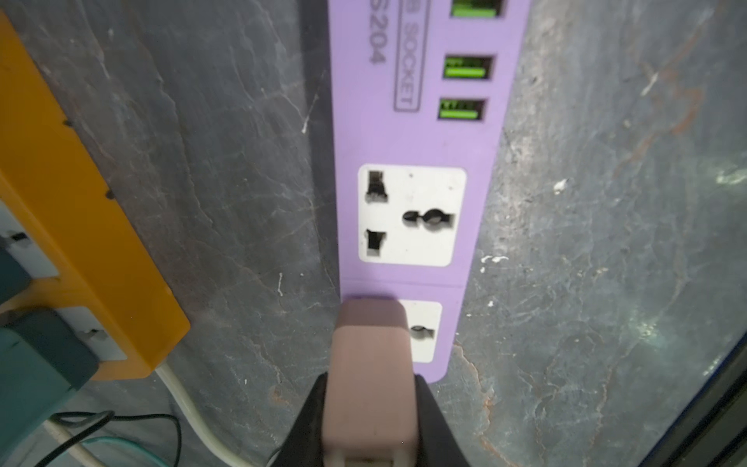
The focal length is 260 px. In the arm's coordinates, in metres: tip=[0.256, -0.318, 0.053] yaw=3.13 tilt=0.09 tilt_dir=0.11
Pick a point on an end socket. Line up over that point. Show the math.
End socket: pixel (422, 334)
Going straight down, the gripper lands at: (376, 290)
Offset right in the picture ≈ 0.021 m
Offset up in the picture ≈ 0.002 m
Picture right, in the arm's axes = (cos(yaw), sin(yaw)) = (cos(3.13), sin(3.13)) = (-1.000, 0.012)
Picture up, in the arm's axes = (-sin(yaw), cos(yaw)) = (-0.012, -1.000)
Move = offset right · picture right + offset up · picture up = 0.021 · (-1.000, 0.012) + 0.002 · (-0.012, -1.000) = (-0.021, -0.002) m
Goal = tip + move = (0.256, -0.318) + (-0.021, -0.002) = (0.235, -0.320) m
Length of the move = √((-0.021)² + (-0.002)²) = 0.021 m
Lined up to begin with (within 0.02 m)? 0.021 ≥ 0.02, so no
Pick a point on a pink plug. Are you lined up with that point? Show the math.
Pink plug: pixel (370, 364)
Going straight down, the gripper lands at: (376, 290)
Offset right in the picture ≈ 0.001 m
Offset up in the picture ≈ 0.021 m, after correcting for the viewing angle (in raw pixels, the point is below the landing spot)
Picture right, in the arm's axes = (cos(yaw), sin(yaw)) = (cos(3.13), sin(3.13)) = (-1.000, 0.012)
Picture up, in the arm's axes = (-sin(yaw), cos(yaw)) = (-0.012, -1.000)
Move = offset right · picture right + offset up · picture up = 0.001 · (-1.000, 0.012) + 0.021 · (-0.012, -1.000) = (-0.001, -0.021) m
Goal = tip + move = (0.256, -0.318) + (-0.001, -0.021) = (0.255, -0.339) m
Length of the move = √((-0.001)² + (-0.021)²) = 0.021 m
Lined up (within 0.02 m)? 0.021 ≥ 0.02, so no
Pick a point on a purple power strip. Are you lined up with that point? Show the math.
Purple power strip: pixel (416, 141)
Going straight down, the gripper lands at: (376, 290)
Offset right in the picture ≈ 0.012 m
Offset up in the picture ≈ 0.076 m
Picture right, in the arm's axes = (cos(yaw), sin(yaw)) = (cos(3.13), sin(3.13)) = (-1.000, 0.012)
Picture up, in the arm's axes = (-sin(yaw), cos(yaw)) = (-0.012, -1.000)
Move = offset right · picture right + offset up · picture up = 0.012 · (-1.000, 0.012) + 0.076 · (-0.012, -1.000) = (-0.013, -0.076) m
Goal = tip + move = (0.256, -0.318) + (-0.013, -0.076) = (0.243, -0.394) m
Length of the move = √((-0.013)² + (-0.076)²) = 0.077 m
Lined up (within 0.02 m)? 0.077 ≥ 0.02, so no
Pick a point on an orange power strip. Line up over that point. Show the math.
Orange power strip: pixel (81, 250)
Going straight down, the gripper lands at: (376, 290)
Offset right in the picture ≈ -0.126 m
Offset up in the picture ≈ 0.033 m
Picture right, in the arm's axes = (cos(yaw), sin(yaw)) = (cos(3.13), sin(3.13)) = (-1.000, 0.012)
Picture up, in the arm's axes = (-sin(yaw), cos(yaw)) = (-0.012, -1.000)
Move = offset right · picture right + offset up · picture up = -0.126 · (-1.000, 0.012) + 0.033 · (-0.012, -1.000) = (0.126, -0.035) m
Goal = tip + move = (0.256, -0.318) + (0.126, -0.035) = (0.382, -0.353) m
Length of the move = √(0.126² + (-0.035)²) = 0.131 m
Lined up to begin with (within 0.02 m)? 0.131 ≥ 0.02, so no
